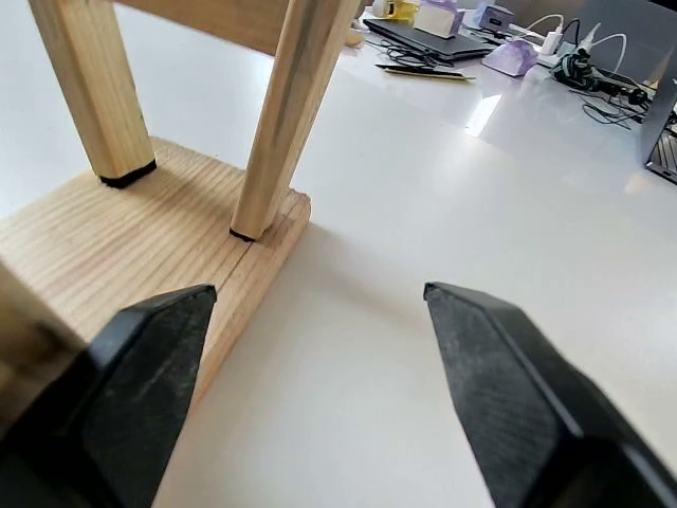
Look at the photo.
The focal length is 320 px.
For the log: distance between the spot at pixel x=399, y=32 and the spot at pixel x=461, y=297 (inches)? 33.8 in.
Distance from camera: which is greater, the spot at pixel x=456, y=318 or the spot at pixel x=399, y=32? The spot at pixel x=399, y=32.
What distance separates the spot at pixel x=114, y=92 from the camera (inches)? 6.7 in.
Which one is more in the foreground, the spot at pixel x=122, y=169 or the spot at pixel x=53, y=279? The spot at pixel x=53, y=279.
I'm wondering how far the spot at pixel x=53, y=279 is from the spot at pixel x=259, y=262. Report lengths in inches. 3.7 in.
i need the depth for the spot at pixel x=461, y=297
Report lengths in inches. 3.2 in.
